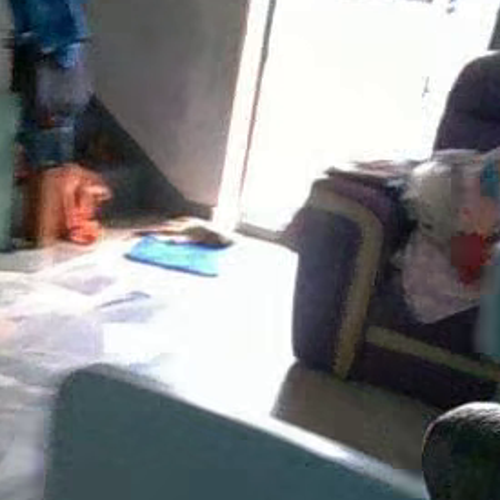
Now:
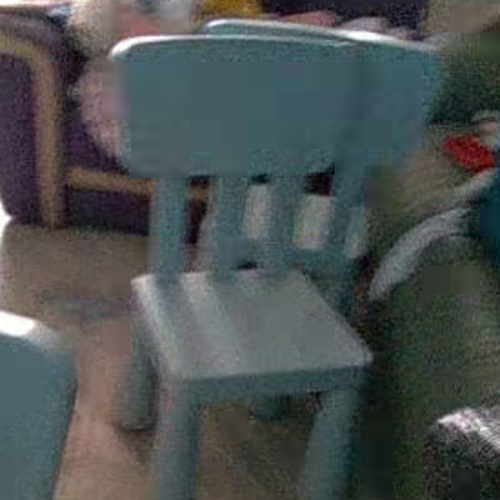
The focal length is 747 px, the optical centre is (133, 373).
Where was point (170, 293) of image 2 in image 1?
hidden
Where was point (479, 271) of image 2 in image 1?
out of view
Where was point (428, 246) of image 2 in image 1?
out of view
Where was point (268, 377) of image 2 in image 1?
out of view
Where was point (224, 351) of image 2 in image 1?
out of view
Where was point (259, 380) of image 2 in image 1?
out of view
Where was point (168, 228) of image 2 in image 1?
out of view
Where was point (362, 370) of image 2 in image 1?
out of view
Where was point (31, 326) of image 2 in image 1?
out of view
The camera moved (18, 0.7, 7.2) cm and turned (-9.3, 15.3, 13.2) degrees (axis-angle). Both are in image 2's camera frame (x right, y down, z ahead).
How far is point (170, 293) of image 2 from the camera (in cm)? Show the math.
Match in image 1: hidden, so can't triangulate
Depth by eye ≈ 117.4 cm
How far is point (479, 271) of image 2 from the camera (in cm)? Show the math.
Match in image 1: out of view, so can't triangulate
Depth by eye ≈ 94.6 cm
